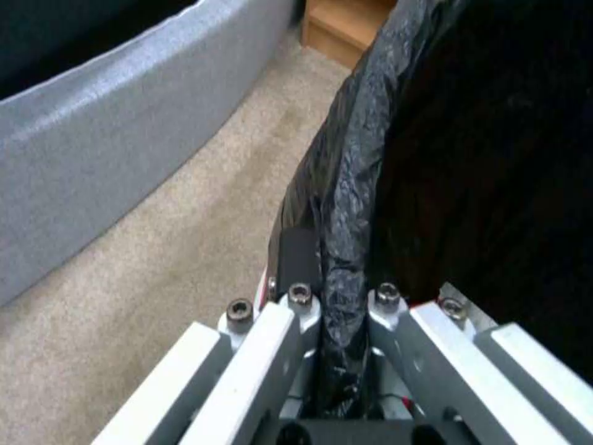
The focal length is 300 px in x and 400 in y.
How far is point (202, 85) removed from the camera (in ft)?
1.68

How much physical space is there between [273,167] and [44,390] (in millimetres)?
422

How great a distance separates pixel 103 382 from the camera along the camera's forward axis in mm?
382

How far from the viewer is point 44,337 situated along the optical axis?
394 millimetres

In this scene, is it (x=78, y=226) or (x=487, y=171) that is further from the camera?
(x=78, y=226)

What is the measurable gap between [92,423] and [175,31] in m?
0.41

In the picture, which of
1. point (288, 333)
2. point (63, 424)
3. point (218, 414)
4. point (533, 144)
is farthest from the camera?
point (63, 424)

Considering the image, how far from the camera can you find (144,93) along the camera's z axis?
0.42 meters

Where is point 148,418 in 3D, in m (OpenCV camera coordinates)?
(-0.031, 0.031, 0.061)

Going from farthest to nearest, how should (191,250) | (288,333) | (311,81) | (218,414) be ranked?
(311,81)
(191,250)
(288,333)
(218,414)

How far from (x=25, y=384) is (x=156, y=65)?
13.75 inches

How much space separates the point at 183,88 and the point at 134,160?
113mm

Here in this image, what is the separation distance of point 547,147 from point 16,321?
589 millimetres

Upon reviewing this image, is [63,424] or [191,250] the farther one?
[191,250]

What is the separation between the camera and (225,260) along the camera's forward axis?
0.49 m

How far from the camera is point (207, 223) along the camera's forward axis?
514mm

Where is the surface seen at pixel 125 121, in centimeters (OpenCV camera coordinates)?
(-23.8, -10.4, 41.4)

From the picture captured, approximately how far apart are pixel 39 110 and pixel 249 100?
395 mm

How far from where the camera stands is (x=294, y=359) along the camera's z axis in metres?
0.09

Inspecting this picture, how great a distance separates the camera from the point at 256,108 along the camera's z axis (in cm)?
66.3

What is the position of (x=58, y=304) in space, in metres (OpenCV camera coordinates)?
(-0.333, 0.088, 0.416)

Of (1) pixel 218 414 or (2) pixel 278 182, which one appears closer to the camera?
(1) pixel 218 414

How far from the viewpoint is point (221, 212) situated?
1.733 ft
